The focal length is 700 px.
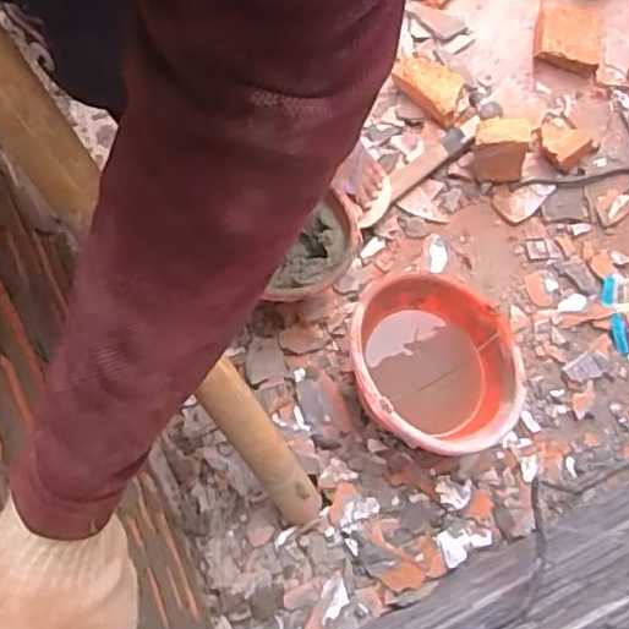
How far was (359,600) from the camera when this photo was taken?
1007 millimetres

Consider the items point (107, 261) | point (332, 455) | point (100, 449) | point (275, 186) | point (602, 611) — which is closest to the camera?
point (275, 186)

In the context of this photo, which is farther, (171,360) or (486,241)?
(486,241)

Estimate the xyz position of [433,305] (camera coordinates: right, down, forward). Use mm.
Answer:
(175, -18, 1048)

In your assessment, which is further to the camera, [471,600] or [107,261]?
[471,600]

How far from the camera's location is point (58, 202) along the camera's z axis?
614 millimetres

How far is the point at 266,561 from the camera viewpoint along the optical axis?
1.023 m

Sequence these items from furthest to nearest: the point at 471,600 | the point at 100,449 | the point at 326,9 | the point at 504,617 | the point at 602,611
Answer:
the point at 471,600 → the point at 504,617 → the point at 602,611 → the point at 100,449 → the point at 326,9

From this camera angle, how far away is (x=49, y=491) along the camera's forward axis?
1.112 ft

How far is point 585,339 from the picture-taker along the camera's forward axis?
1137 mm

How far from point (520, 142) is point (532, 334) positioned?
305 millimetres

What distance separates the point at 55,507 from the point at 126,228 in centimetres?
14.3

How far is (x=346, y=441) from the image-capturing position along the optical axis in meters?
1.071

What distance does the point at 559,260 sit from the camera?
1171mm

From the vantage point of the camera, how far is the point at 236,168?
0.845 feet

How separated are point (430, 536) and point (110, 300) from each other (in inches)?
33.44

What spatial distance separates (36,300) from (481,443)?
60.8 centimetres

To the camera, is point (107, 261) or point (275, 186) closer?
point (275, 186)

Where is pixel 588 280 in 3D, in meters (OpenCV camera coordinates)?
(0.445, -0.060, 1.165)

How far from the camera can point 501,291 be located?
1.162 metres

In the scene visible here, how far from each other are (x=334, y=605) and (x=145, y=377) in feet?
2.485

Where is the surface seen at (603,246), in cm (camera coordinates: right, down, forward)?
(48.4, -11.9, 119.0)

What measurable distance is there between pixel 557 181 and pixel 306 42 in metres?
1.057
